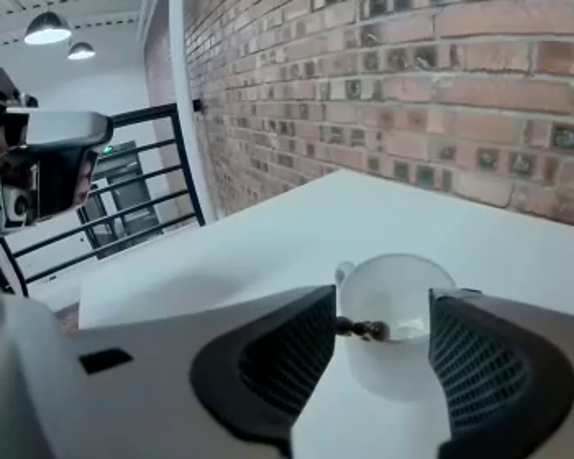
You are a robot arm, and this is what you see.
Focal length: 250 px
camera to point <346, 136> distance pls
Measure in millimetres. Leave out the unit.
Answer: 595
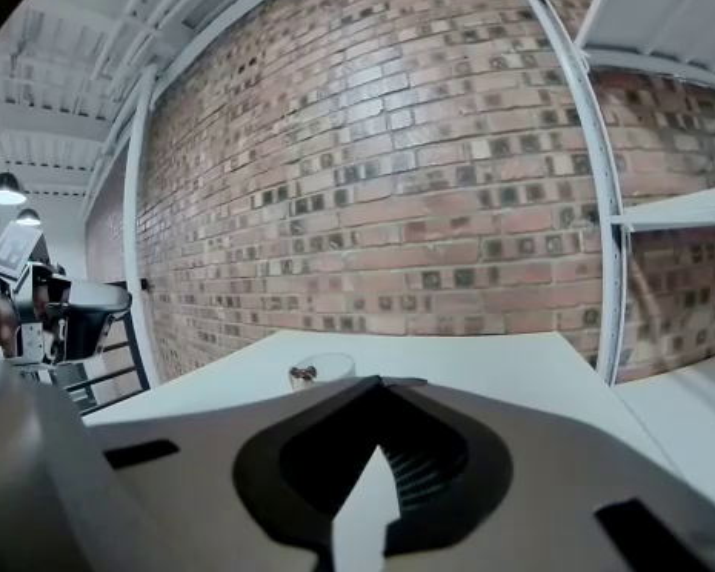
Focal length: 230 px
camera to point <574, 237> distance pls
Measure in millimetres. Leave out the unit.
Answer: 393
